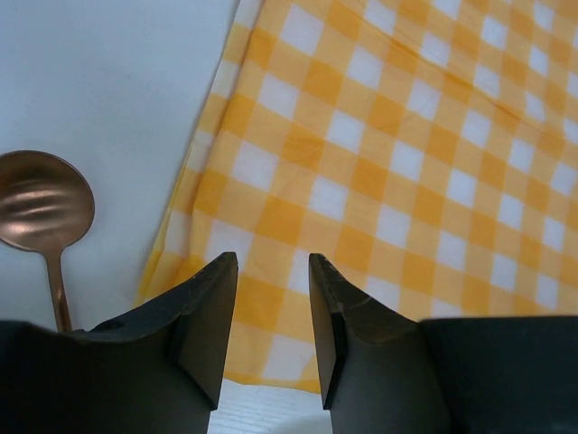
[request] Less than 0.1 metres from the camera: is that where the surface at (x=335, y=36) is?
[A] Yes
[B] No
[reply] B
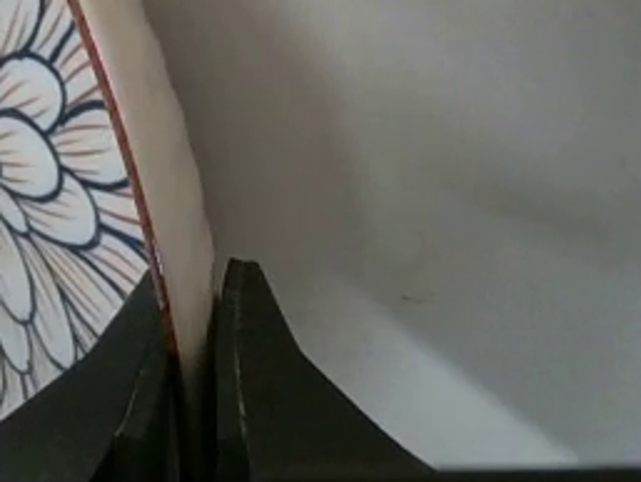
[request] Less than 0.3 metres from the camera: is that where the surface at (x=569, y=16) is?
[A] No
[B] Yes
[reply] B
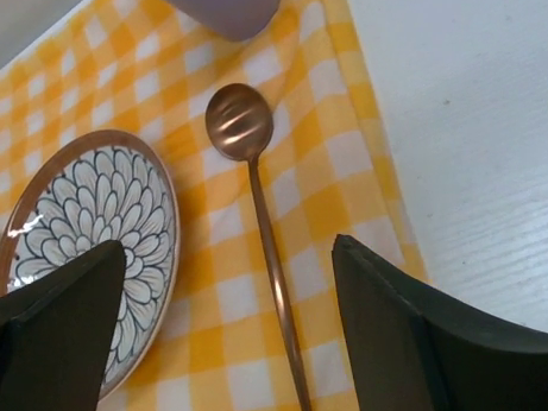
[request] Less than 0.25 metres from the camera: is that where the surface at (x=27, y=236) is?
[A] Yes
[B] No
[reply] B
